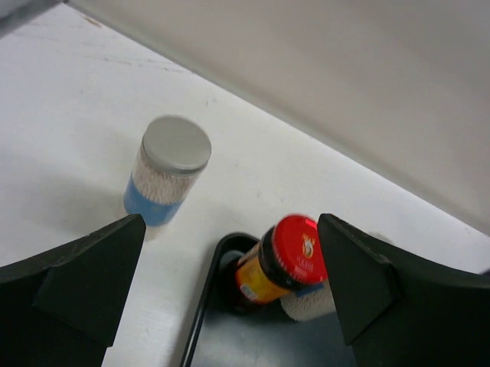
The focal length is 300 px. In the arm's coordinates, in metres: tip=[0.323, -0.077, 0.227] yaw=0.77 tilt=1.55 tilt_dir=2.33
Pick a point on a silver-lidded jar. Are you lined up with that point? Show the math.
Silver-lidded jar: at (174, 153)
Going straight down, the gripper lands at: (139, 319)
Offset right in the picture ≈ -0.023 m (measured parallel to the ground, though from here the point appears right of the landing spot)
Offset up in the picture ≈ 0.093 m
Picture right, in the arm's axes = (cos(yaw), sin(yaw)) = (cos(0.77), sin(0.77)) = (0.718, 0.696)
Picture up, in the arm's axes = (-sin(yaw), cos(yaw)) = (-0.696, 0.718)
Move = offset right * picture right + offset up * picture up = -0.023 * (0.718, 0.696) + 0.093 * (-0.696, 0.718) = (-0.081, 0.051) m
Goal = tip + move = (0.323, -0.077) + (-0.081, 0.051) = (0.242, -0.026) m
Length of the move = sqrt((-0.081)^2 + 0.051^2) = 0.096 m
Lined up (within 0.02 m)? 0.096 >= 0.02, so no
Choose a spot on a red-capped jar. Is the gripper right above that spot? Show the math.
Red-capped jar: at (285, 263)
Going straight down, the gripper lands at: (139, 319)
Offset right in the picture ≈ 0.089 m
Offset up in the picture ≈ 0.027 m
Picture right, in the arm's axes = (cos(yaw), sin(yaw)) = (cos(0.77), sin(0.77)) = (0.718, 0.696)
Picture up, in the arm's axes = (-sin(yaw), cos(yaw)) = (-0.696, 0.718)
Move = offset right * picture right + offset up * picture up = 0.089 * (0.718, 0.696) + 0.027 * (-0.696, 0.718) = (0.045, 0.081) m
Goal = tip + move = (0.323, -0.077) + (0.045, 0.081) = (0.368, 0.004) m
Length of the move = sqrt(0.045^2 + 0.081^2) = 0.093 m
Lined up (within 0.02 m)? 0.093 >= 0.02, so no
